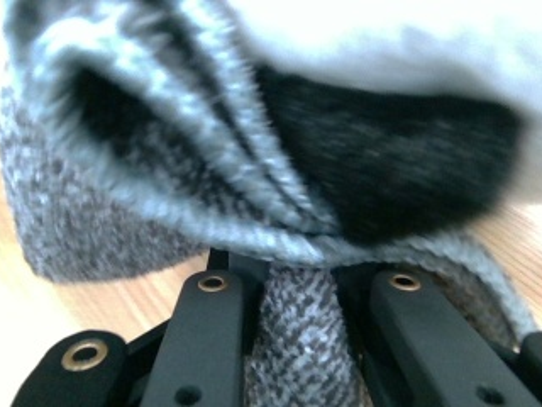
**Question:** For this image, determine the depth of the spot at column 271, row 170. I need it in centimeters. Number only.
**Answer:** 7.2

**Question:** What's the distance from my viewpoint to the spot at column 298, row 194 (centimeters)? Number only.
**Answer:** 7.4

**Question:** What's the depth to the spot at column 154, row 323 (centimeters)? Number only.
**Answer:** 13.9

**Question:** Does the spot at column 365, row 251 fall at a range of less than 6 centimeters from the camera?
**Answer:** Nope

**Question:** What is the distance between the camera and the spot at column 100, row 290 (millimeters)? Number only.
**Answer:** 146

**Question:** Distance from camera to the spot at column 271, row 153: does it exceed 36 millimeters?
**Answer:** Yep

